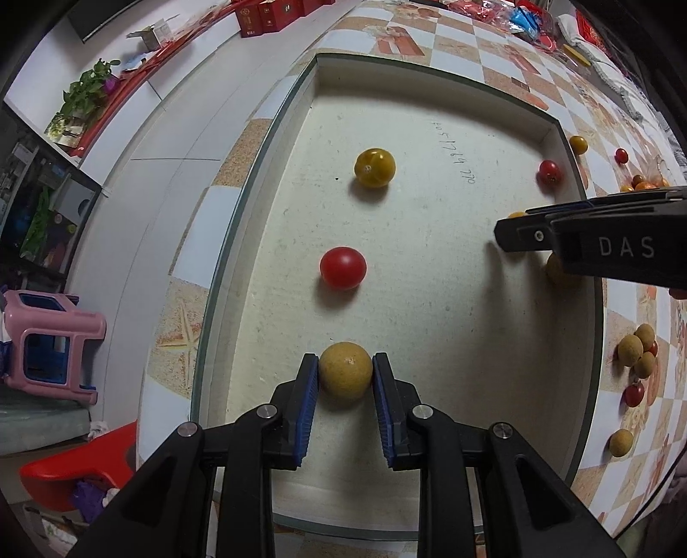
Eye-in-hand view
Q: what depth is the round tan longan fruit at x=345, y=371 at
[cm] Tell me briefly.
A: It's roughly 10.2 cm from the lens.
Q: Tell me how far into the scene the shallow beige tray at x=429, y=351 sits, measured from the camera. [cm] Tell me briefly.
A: I'd say 12.9 cm.
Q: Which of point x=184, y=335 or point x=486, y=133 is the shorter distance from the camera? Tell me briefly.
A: The nearer one is point x=184, y=335.
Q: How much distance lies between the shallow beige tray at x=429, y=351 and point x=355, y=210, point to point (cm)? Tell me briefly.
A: About 8.7 cm.
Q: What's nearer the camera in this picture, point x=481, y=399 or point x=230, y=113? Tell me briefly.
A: point x=481, y=399
